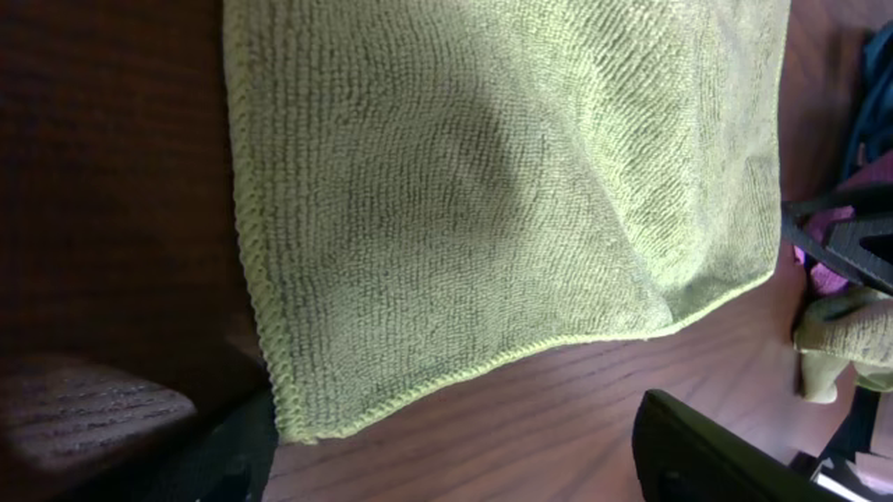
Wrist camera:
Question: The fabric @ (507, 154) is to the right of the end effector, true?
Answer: Yes.

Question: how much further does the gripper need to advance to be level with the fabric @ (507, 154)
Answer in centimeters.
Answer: Approximately 4.7 cm.

